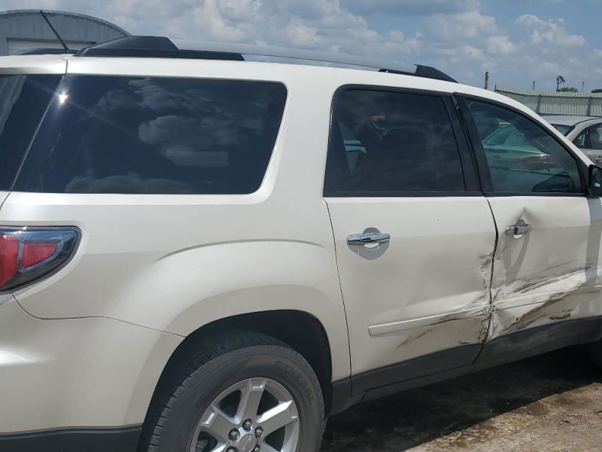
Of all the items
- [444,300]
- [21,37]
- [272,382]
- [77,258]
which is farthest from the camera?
[21,37]

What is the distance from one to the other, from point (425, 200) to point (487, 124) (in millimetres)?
744

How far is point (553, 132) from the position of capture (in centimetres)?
443

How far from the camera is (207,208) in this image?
2.87 m

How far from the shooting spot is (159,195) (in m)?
2.79

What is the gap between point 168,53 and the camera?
10.4 ft

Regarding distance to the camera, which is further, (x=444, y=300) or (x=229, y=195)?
(x=444, y=300)

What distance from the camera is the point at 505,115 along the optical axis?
4.22 m

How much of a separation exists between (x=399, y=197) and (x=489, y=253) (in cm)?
61

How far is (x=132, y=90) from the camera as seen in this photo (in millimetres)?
2871

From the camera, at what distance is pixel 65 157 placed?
105 inches

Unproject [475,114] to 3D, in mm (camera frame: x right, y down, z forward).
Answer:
(878, -560, 4035)

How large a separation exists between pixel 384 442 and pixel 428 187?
1.36 m

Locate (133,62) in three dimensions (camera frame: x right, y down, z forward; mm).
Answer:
(-615, -600, 2941)

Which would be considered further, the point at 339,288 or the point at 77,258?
the point at 339,288

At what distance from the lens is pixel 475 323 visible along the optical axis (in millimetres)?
3853

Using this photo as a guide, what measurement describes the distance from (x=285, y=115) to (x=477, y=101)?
4.21 feet

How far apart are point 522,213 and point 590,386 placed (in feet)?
5.16

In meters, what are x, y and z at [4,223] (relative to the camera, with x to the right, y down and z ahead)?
(-0.94, -0.01, 2.52)

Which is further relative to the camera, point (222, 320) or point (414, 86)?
point (414, 86)

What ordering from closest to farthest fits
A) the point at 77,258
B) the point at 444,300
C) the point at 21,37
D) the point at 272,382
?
the point at 77,258 < the point at 272,382 < the point at 444,300 < the point at 21,37

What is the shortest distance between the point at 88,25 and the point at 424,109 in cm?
2337

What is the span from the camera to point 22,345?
2.52 meters
